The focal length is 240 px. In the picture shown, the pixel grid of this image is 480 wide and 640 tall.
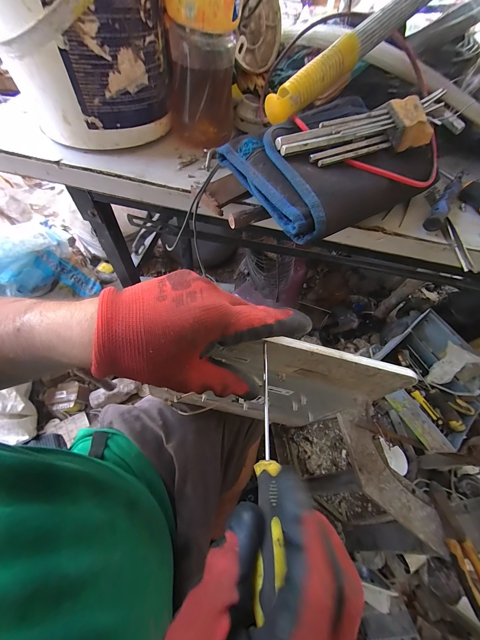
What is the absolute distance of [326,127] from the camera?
0.231 metres

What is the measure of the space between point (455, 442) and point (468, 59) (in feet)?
2.031

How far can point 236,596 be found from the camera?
0.417 ft

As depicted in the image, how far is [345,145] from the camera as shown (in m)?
0.240

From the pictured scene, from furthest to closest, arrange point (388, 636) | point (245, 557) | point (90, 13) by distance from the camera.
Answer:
point (388, 636), point (90, 13), point (245, 557)

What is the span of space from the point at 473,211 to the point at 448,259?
0.086 meters

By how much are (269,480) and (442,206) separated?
1.124 feet

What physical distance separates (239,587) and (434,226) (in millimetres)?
362

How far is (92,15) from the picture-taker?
215 millimetres

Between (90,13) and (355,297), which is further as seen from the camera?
(355,297)

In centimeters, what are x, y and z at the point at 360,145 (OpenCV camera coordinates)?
(12.2, -17.6, 24.5)

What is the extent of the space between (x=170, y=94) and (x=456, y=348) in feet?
2.266

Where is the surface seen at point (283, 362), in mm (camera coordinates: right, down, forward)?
(48, 47, 265)

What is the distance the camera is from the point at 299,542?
0.414 ft

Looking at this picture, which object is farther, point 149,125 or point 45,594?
point 149,125

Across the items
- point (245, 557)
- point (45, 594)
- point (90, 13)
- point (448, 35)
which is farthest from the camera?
point (448, 35)

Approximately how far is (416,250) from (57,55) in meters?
0.427

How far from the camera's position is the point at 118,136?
11.61 inches

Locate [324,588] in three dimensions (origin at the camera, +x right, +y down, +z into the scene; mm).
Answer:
(40, 128, 116)

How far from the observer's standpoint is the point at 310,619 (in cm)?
11.0

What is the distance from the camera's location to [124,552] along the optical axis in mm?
240

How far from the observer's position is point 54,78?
24.6 cm

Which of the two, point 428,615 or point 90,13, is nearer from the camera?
point 90,13
